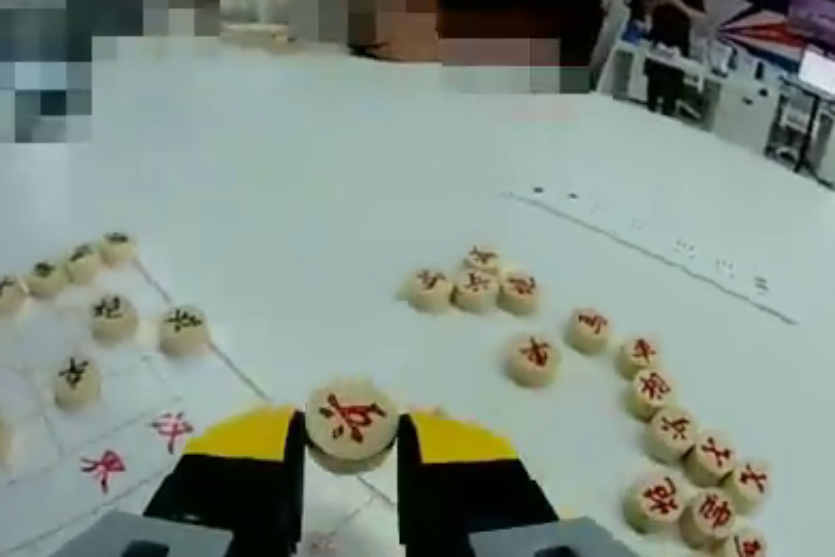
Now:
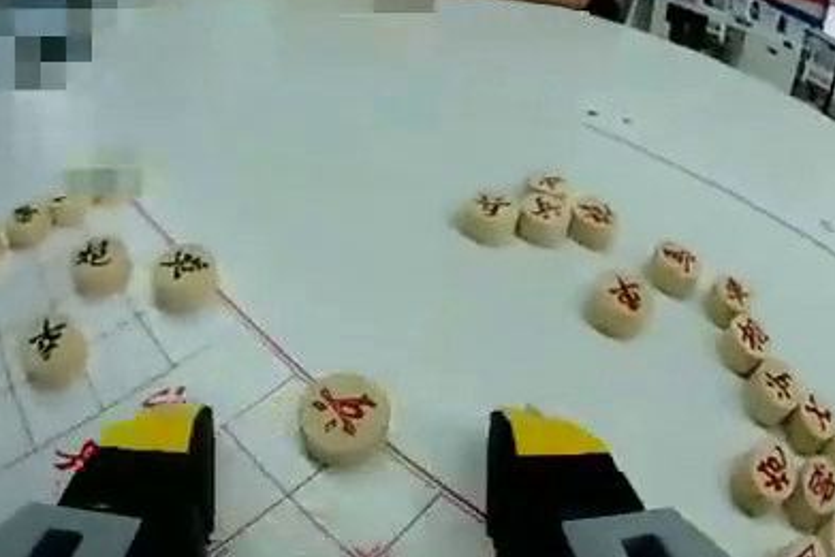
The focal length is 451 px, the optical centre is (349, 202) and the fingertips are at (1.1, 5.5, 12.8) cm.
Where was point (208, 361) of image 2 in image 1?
[203, 396]
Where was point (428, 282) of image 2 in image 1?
[374, 342]
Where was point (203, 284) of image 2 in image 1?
[198, 337]
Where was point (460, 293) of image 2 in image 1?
[399, 351]
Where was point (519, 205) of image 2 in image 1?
[454, 279]
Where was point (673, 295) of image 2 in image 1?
[585, 353]
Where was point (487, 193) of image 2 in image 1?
[429, 268]
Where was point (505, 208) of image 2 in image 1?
[441, 281]
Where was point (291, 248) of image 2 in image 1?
[267, 311]
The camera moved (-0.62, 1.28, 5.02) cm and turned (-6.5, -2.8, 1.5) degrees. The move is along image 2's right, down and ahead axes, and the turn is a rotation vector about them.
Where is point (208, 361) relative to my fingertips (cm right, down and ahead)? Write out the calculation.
In image 1: (203, 396)
Lens distortion: too large to triangulate
Depth by eye ≈ 14.3 cm
Right of the camera ≈ -4.9 cm
Down from the camera ≈ 5.5 cm
Offset = (right, down, depth) - fingertips = (-4.9, 5.5, 14.3) - (1.1, 5.5, 12.8) = (-6.0, 0.0, 1.5) cm
Would closing now pinch that exact spot? no
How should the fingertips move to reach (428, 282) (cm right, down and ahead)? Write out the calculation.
In image 1: (374, 342)
Lens distortion: small
Without the rotation = (374, 342) rotated by (6.5, 2.8, -1.5) degrees = (398, 287)
Disparity in x = 398 - 428 = -30 px
Pixels from centre = 398 - 349 = 49 px
Depth = (focal length · move right - pixels from centre · move ahead) / disparity = (451 · (-0.62) - 49 · 5.02) / (-30) = (-279.62 - 245.98) / (-30) = -525.6 / (-30) = 17.5 cm
Right of the camera = (x - centre x) · depth / focal length = (428 - 349) · 17.5 / 451 = 3.1 cm
Down from the camera = (y - centre y) · depth / focal length = (282 - 202) · 17.5 / 451 = 3.1 cm
Offset = (right, down, depth) - fingertips = (3.1, 3.1, 17.5) - (1.1, 5.5, 12.8) = (2.0, -2.4, 4.7) cm
Would closing now pinch that exact spot? no
